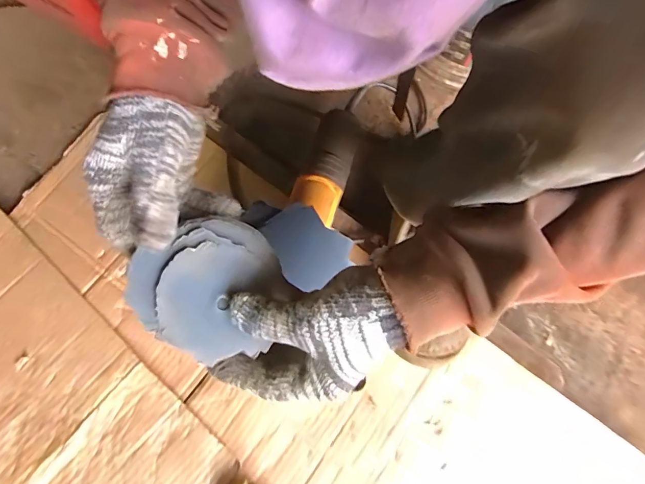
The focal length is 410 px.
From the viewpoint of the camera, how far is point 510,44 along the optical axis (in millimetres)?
177

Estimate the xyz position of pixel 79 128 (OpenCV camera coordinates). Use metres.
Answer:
(-0.333, -0.155, 0.551)

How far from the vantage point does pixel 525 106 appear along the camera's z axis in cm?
19.2

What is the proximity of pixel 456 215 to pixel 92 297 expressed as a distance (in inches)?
17.05

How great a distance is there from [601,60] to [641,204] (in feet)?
0.416

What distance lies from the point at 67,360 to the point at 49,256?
13.5 cm

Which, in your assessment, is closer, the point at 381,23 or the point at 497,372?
the point at 381,23

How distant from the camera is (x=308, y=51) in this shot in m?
0.182

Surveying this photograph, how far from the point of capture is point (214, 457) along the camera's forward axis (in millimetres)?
450

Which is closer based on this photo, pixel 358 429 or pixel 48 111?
pixel 358 429

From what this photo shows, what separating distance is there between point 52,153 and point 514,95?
568 mm

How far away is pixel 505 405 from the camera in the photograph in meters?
0.486

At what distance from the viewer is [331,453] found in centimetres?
46.2

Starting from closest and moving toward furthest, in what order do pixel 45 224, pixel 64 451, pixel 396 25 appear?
pixel 396 25
pixel 64 451
pixel 45 224

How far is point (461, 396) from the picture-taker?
0.483 meters

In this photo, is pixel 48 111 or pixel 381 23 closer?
pixel 381 23

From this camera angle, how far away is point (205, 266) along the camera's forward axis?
313 millimetres

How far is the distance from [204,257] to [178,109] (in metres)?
0.111

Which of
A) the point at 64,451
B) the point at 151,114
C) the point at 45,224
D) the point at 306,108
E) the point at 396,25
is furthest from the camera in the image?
the point at 306,108

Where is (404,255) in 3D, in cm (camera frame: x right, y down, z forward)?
(5.9, 1.0, 29.6)

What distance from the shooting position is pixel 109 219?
0.302 meters

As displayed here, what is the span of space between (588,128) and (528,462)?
446 millimetres

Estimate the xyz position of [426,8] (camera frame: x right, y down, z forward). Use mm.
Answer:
(37, -83, 146)
